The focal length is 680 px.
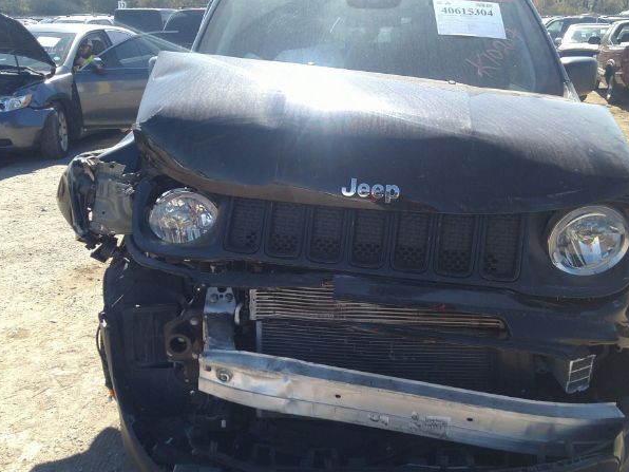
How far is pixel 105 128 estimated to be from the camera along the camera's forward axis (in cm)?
1012

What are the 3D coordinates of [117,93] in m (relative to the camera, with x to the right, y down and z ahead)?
(-2.77, -2.01, 9.84)

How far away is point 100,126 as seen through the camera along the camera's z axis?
1003cm

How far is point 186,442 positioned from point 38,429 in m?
1.32

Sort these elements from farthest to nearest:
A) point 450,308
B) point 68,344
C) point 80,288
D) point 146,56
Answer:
point 146,56 > point 80,288 > point 68,344 > point 450,308

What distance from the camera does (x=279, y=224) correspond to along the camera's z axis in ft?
7.34

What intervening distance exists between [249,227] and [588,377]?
1238 mm

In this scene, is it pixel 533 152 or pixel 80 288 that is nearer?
pixel 533 152

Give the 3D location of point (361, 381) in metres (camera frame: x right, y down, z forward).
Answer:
(0.14, 0.43, 1.99)

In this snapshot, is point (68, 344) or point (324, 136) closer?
point (324, 136)

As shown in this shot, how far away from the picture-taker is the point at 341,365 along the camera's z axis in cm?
231

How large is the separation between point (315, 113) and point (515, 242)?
0.79 m

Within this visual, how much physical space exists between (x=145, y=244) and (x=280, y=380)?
65 cm

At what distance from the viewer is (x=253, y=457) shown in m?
2.20

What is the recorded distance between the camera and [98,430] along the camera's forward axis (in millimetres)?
3257

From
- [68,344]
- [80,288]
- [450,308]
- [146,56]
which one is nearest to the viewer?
[450,308]

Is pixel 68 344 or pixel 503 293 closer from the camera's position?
pixel 503 293

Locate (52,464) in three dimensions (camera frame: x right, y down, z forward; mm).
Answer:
(-1161, 1010, 3023)

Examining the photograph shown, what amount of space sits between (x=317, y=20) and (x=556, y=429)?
257 cm

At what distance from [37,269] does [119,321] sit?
10.8 feet

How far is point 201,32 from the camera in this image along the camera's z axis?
13.1ft

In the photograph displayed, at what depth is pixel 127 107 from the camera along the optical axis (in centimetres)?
996

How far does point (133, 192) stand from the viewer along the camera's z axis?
2391mm
